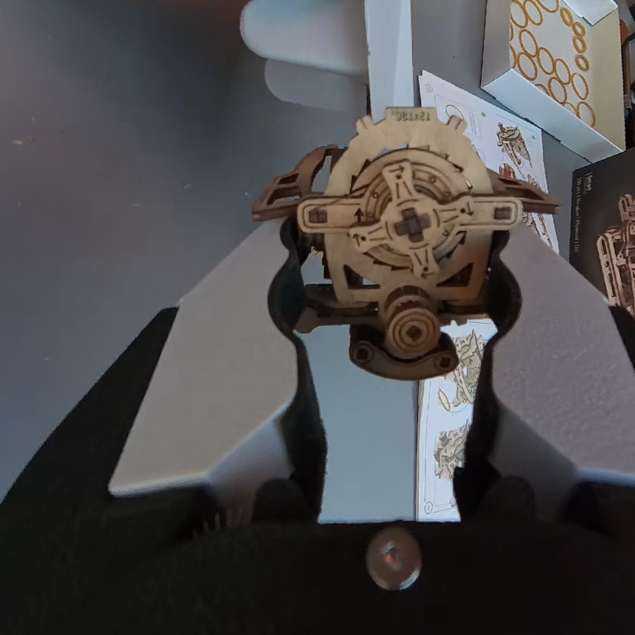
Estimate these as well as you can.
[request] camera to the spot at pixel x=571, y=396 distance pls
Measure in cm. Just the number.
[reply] 6.9
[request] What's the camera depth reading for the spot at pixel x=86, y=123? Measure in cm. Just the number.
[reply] 21.3
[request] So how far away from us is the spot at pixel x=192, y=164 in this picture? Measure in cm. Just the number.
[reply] 23.2
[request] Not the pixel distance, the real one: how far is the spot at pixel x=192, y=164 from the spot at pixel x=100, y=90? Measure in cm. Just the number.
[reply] 4.9
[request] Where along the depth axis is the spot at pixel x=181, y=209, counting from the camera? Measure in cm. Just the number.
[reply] 22.9
